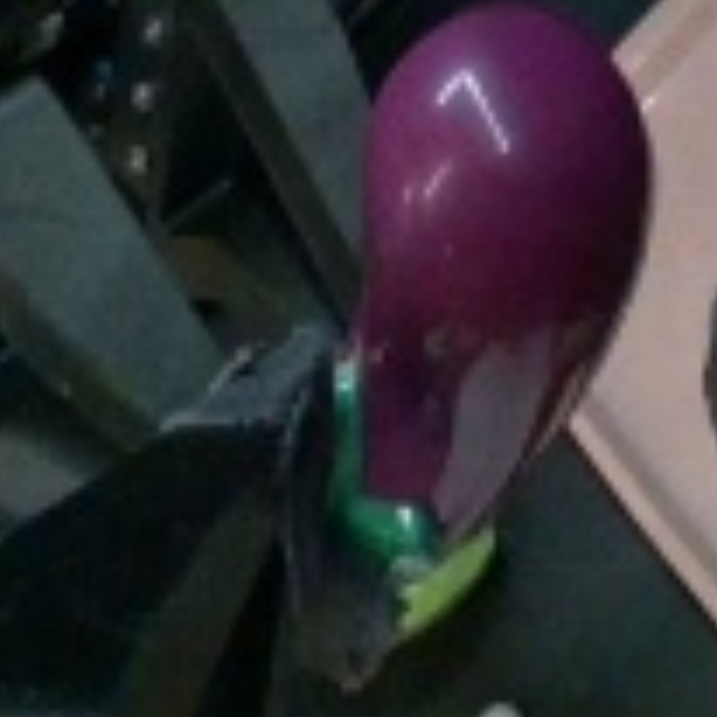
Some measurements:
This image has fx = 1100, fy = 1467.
The camera is separated from point (595, 706) by 348mm.
Point (636, 414) sits 373mm from the camera.
Point (407, 692) lies at a distance from point (588, 497) of about 80mm.
